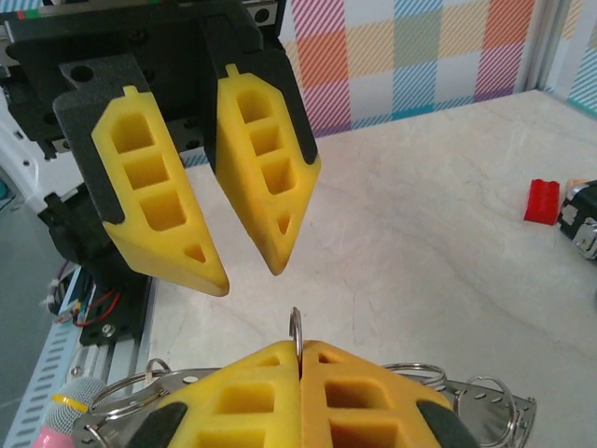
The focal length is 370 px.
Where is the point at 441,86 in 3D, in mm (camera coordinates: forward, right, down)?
(724, 293, -276)

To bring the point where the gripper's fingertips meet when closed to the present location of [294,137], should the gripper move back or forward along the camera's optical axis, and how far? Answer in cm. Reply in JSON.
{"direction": "forward", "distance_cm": 2.7}

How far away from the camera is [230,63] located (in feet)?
0.379

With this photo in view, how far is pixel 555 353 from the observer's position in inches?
12.85

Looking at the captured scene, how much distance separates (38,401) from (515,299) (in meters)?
0.497

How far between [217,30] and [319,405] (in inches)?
4.40

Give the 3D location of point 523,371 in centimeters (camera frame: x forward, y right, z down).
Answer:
(31.9, 20.2, 12.9)

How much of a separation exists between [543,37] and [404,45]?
0.869 feet

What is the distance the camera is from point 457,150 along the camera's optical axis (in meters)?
0.584

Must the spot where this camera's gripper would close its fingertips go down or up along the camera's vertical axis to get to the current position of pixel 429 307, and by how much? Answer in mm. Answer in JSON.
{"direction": "down", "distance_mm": 51}

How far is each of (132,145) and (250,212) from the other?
0.138ft

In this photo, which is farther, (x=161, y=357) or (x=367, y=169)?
(x=367, y=169)

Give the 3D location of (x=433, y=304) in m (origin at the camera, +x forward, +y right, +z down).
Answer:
(0.383, 0.146, 0.083)

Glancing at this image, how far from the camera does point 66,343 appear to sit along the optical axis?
417mm

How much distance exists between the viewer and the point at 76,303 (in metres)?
0.451

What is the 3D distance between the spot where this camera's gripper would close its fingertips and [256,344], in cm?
30.4

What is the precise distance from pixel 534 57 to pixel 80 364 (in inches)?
35.34

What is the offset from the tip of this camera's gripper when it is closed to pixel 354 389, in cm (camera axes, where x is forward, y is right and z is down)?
(-2.1, 1.0, -0.3)

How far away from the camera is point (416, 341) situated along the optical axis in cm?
35.6

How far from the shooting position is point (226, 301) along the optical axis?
1.407 feet

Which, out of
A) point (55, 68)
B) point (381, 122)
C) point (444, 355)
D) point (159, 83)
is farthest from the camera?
point (381, 122)

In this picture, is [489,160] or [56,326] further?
[489,160]

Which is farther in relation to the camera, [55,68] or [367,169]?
[367,169]

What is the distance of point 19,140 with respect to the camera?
1.136 ft

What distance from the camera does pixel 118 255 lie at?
0.421 m

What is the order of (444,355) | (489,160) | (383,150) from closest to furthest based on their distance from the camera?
(444,355), (489,160), (383,150)

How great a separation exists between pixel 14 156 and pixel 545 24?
84.4 centimetres
